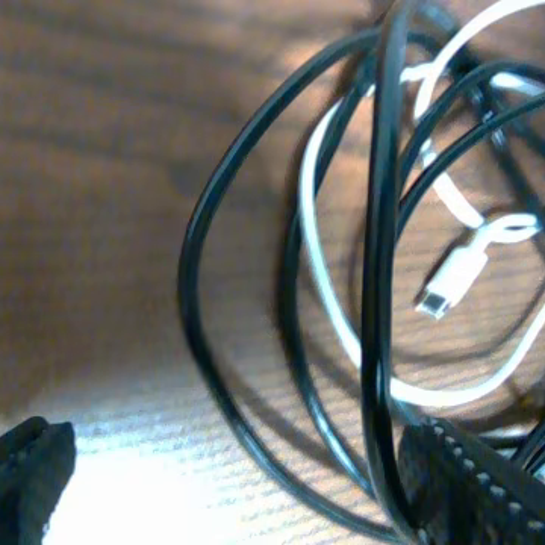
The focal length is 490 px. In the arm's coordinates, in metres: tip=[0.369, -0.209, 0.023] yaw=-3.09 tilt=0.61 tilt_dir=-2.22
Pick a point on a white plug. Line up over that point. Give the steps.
White plug: at (456, 274)
Where the gripper would land: (184, 406)
Gap right in the picture ~ 0.086 m
Gap up in the picture ~ 0.034 m
Picture right, in the arm's axes = (cos(yaw), sin(yaw)) = (cos(-3.09), sin(-3.09)) = (-0.999, -0.052)
Picture up, in the arm's axes = (-sin(yaw), cos(yaw)) = (0.052, -0.999)
Move = gap right * picture right + gap up * picture up = 0.086 * (-0.999, -0.052) + 0.034 * (0.052, -0.999) = (-0.084, -0.038) m
Goal = tip + move = (0.369, -0.209) + (-0.084, -0.038) = (0.285, -0.247) m
Distance to move = sqrt((-0.084)**2 + (-0.038)**2) = 0.092 m
Lined up already (within 0.02 m)? 0.092 >= 0.02, so no
